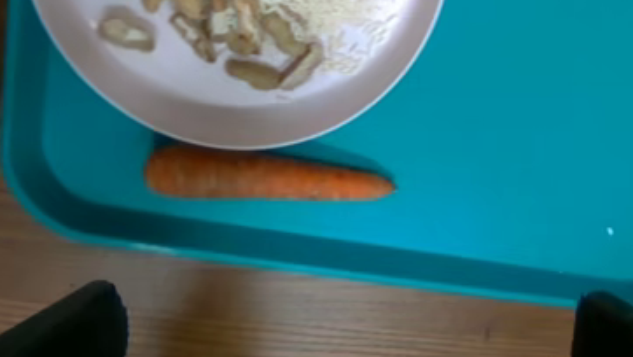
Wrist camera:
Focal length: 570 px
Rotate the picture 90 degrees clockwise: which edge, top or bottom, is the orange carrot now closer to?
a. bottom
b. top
b

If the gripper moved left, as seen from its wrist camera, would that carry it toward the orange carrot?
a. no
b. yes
b

